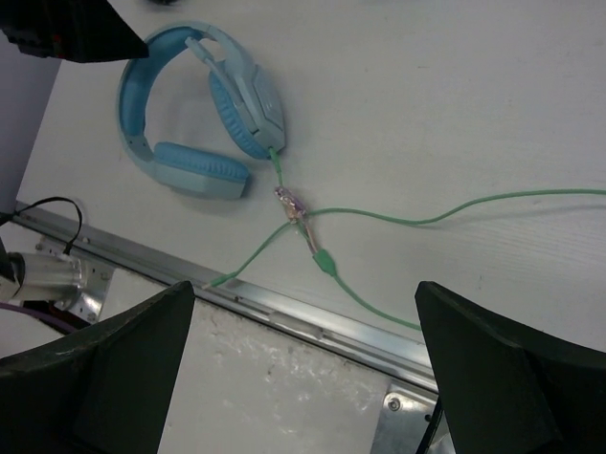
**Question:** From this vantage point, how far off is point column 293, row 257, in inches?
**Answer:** 16.4 inches.

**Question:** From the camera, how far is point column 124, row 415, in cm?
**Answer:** 9.4 centimetres.

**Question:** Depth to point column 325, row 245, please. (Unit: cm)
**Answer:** 40.2 centimetres.

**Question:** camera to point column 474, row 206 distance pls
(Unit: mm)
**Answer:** 341 millimetres.

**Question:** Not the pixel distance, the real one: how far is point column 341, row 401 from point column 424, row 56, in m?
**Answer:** 0.359 metres.

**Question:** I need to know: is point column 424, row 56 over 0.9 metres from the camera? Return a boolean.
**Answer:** False

